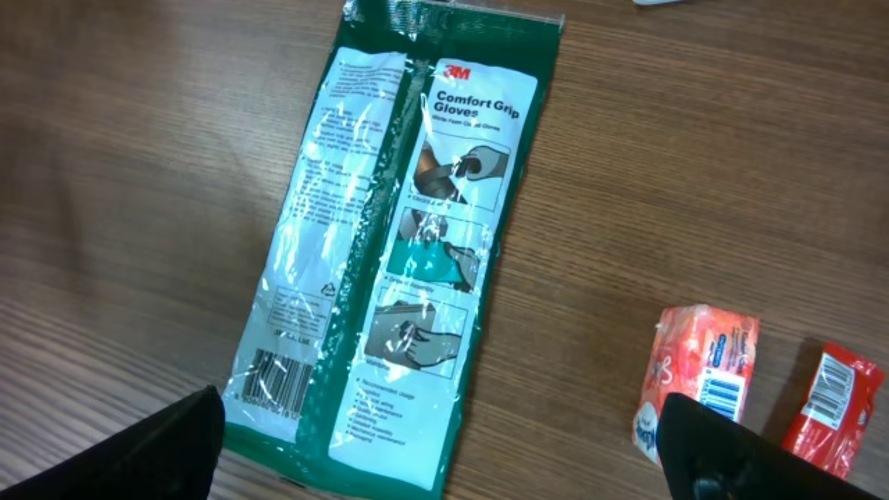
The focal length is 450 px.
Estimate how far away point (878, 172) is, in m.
0.24
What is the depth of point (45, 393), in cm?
29.0
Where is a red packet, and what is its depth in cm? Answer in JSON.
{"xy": [702, 360], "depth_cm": 19.0}
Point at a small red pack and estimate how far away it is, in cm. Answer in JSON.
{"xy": [825, 435], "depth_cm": 21.1}
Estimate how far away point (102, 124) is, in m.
0.32
